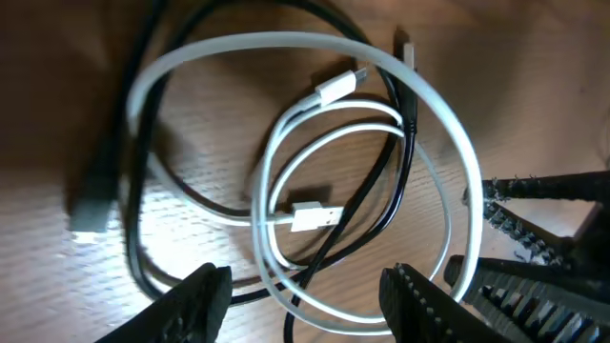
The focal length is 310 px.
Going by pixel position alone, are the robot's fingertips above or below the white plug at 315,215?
below
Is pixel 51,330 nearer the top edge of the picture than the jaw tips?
no
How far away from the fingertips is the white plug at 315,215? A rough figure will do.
2 in
